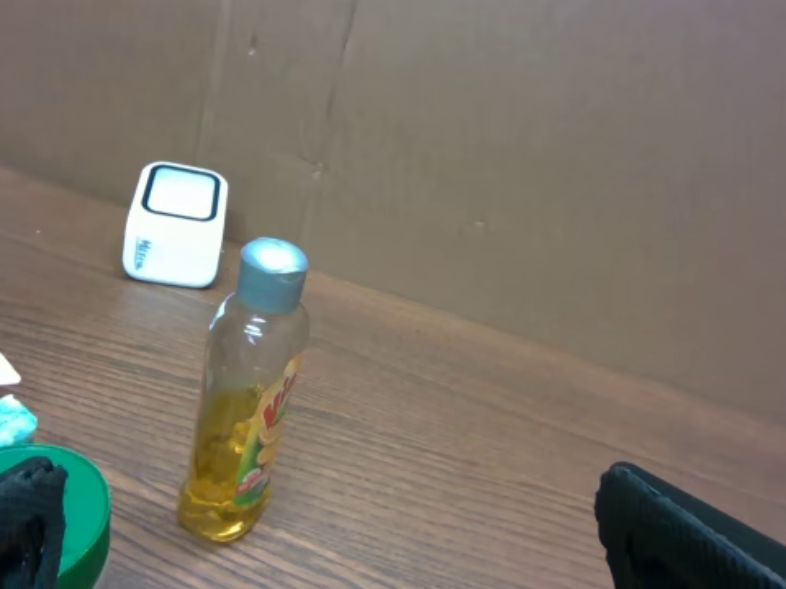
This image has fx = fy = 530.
- If the arm picks up objects in order from the left of the image to the right, which does it grab first, the green-lidded jar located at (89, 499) or the bottle located at (259, 326)?
= the green-lidded jar
- Suppose the bottle located at (259, 326) and the green-lidded jar swapped spots. In the image, which side of the bottle located at (259, 326) would the green-lidded jar then be on: right or left?
= right
